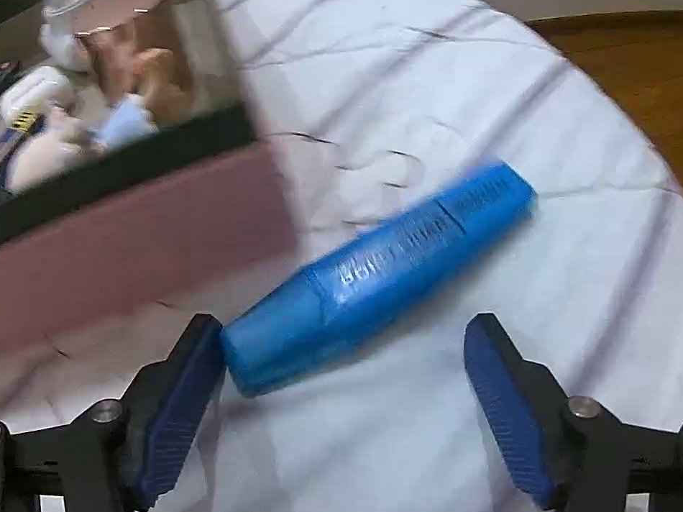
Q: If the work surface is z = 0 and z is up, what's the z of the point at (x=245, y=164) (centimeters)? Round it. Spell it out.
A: Four centimetres
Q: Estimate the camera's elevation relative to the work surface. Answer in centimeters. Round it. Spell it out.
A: Twelve centimetres
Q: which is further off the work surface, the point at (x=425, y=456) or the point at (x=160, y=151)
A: The point at (x=160, y=151)
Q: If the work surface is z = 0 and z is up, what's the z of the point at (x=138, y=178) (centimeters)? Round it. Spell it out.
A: Five centimetres
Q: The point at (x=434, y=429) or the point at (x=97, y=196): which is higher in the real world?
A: The point at (x=97, y=196)
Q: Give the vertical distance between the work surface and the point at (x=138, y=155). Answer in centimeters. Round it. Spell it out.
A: Six centimetres
